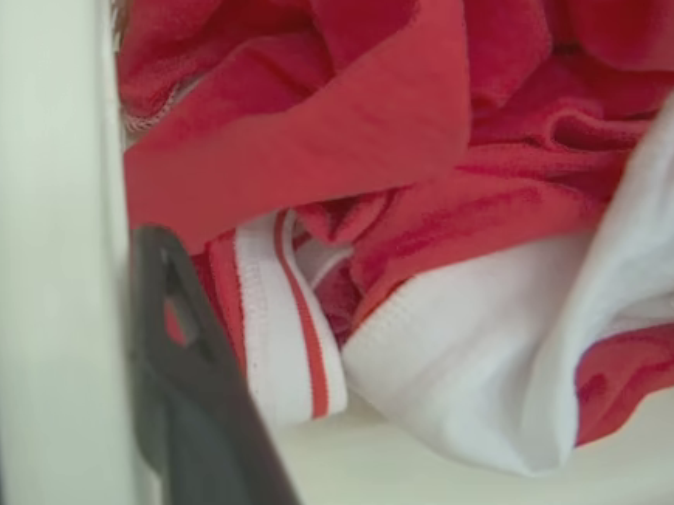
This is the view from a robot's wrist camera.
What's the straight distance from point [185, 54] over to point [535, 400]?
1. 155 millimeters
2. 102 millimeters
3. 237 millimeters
2
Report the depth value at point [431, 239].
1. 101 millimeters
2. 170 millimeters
2
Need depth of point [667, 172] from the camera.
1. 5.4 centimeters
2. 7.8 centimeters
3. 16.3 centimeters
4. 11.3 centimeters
3
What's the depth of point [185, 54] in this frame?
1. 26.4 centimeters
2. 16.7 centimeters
2
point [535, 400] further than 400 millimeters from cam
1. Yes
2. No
2
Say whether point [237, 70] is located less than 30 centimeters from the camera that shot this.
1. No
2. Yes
2
